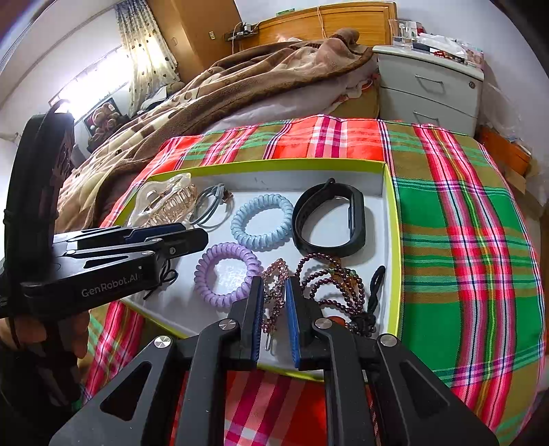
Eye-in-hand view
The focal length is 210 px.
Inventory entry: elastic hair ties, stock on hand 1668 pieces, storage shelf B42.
Distance of point (x=205, y=342) from the lens? About 0.065 metres from the camera.
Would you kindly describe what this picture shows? A black hand-held gripper reaches over a white tray with a green rim that holds coiled rings, beads and other small accessories, set on a colourful plaid cloth in a room with a bed and a white cabinet.
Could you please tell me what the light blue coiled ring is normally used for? Tying up hair
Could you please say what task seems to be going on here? A hand-held gripper seems to be reaching into a tray to pick up one of the small accessories.
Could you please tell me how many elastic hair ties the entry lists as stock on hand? The entry lists 1668 pieces in stock.
From this vantage point, how far off is the spot located at (x=275, y=302)? It's 0.121 metres away.
